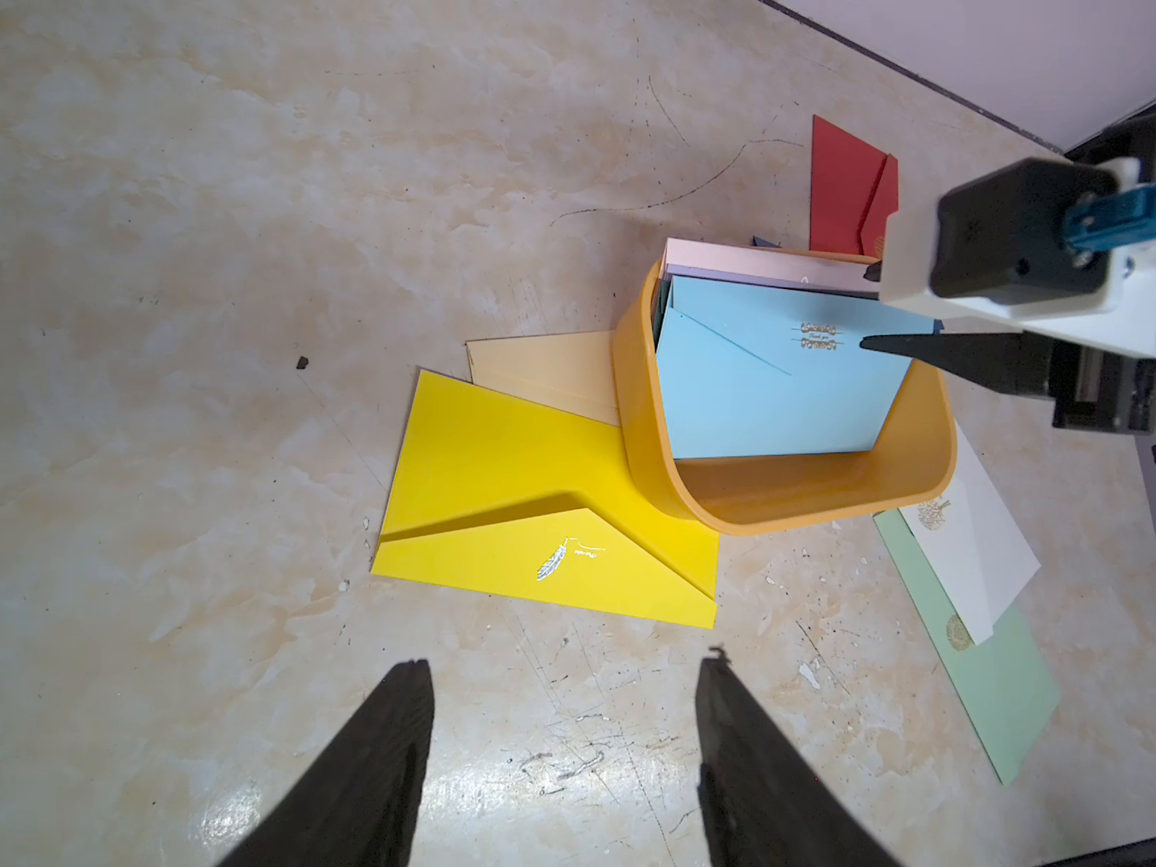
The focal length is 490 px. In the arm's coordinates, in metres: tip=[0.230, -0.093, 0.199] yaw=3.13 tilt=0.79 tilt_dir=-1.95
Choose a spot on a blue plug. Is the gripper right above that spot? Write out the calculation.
Blue plug: at (1123, 213)
Spot straight below the gripper: (438, 599)
Error right in the image ≈ 0.152 m
Error up in the image ≈ 0.107 m
Image right, in the arm's axes = (cos(yaw), sin(yaw)) = (cos(3.13), sin(3.13)) = (-1.000, 0.012)
Image up, in the arm's axes = (-sin(yaw), cos(yaw)) = (-0.012, -1.000)
Move = error right × image right + error up × image up = 0.152 × (-1.000, 0.012) + 0.107 × (-0.012, -1.000) = (-0.153, -0.105) m
Target = tip + move = (0.230, -0.093) + (-0.153, -0.105) = (0.077, -0.198) m
Distance to move = √((-0.153)² + (-0.105)²) = 0.186 m
Lined up (within 0.02 m)? 0.186 ≥ 0.02, so no
